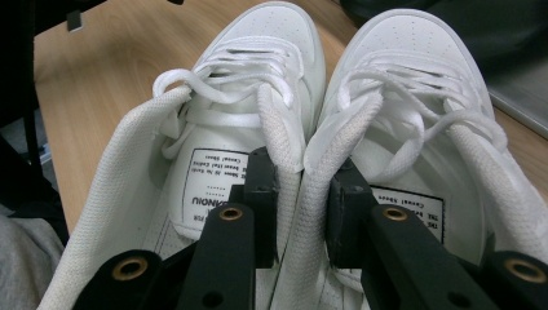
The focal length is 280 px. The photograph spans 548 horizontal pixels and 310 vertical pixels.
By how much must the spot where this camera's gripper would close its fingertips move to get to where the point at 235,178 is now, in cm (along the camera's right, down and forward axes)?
(-2.6, 0.3, 2.1)

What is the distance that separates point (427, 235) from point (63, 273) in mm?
107

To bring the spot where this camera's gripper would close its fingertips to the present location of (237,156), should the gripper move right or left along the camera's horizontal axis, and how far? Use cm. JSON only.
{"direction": "left", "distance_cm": 2.7}

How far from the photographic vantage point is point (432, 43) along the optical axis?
170 millimetres

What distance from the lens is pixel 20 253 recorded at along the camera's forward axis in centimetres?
21.8

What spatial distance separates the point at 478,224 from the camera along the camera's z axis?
0.331 feet

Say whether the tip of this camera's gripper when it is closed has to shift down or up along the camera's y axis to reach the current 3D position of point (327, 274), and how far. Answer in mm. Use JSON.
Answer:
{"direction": "down", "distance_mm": 34}

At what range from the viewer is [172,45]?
34.5 cm

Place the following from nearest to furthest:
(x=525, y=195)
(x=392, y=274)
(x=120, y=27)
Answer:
(x=392, y=274) < (x=525, y=195) < (x=120, y=27)

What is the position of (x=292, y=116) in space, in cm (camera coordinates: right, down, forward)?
(0.9, -1.7, 12.0)

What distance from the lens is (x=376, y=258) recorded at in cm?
7.2

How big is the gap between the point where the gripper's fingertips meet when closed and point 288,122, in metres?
0.022

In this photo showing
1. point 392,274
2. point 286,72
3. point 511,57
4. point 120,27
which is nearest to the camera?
point 392,274

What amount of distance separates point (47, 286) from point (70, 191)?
8.1cm

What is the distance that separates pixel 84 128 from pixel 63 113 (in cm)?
4.4

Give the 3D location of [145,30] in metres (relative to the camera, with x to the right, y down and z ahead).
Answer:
(-0.169, -0.167, 0.371)

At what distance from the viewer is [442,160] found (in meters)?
0.119

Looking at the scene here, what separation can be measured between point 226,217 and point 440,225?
90 millimetres

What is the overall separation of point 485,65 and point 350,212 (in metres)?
0.222

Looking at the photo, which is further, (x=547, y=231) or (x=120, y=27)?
(x=120, y=27)

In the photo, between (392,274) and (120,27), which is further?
(120,27)

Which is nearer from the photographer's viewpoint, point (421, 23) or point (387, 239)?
point (387, 239)

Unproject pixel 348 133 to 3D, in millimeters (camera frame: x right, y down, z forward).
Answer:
(26, -7, 95)

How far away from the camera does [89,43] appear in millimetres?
376

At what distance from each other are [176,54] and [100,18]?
0.169 meters

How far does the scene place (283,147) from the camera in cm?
9.8

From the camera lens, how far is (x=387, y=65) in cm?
16.2
